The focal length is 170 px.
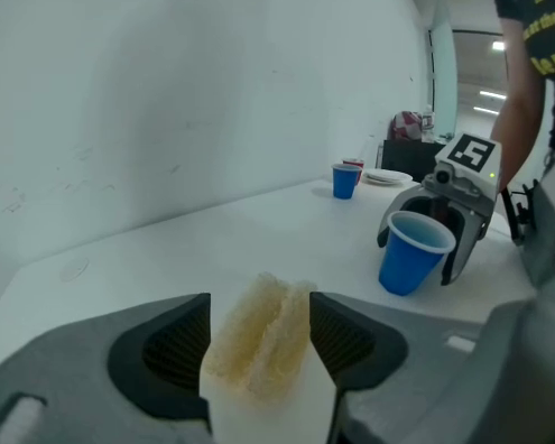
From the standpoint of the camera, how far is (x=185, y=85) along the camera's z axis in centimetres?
24.4

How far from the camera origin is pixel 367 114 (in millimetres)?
636

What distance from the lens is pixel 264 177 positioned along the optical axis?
445 mm

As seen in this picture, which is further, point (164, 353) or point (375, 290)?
point (375, 290)

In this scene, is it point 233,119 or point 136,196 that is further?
point 233,119

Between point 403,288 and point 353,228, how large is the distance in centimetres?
15.3

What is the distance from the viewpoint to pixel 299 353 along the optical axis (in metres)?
0.142

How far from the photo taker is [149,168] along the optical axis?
0.270 meters

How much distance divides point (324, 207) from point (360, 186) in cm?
22.3

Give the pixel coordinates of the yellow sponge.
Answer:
[256, 349]

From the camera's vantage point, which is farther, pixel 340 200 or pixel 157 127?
pixel 340 200

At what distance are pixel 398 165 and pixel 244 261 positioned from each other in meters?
0.939

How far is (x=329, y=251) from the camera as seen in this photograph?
0.252 m

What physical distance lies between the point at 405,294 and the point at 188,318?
22.7 centimetres

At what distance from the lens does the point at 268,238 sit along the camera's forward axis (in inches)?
11.07

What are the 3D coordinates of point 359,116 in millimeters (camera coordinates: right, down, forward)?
(348, -436, 601)

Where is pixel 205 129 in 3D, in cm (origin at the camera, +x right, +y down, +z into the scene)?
(-14.8, -19.4, 30.7)

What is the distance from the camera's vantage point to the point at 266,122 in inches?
15.08
